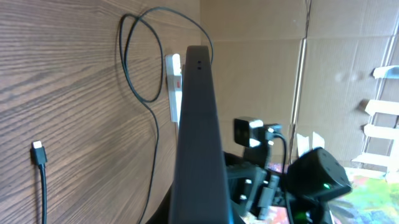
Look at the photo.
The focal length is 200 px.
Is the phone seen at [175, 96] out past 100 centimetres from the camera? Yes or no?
No.

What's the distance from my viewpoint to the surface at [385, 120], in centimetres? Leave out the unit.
85.0

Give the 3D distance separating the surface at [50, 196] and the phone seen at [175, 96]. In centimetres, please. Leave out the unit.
40.1

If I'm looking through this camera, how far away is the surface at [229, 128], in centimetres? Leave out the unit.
102.3

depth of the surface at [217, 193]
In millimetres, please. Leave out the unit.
63

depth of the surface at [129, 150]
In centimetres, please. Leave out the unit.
43.1

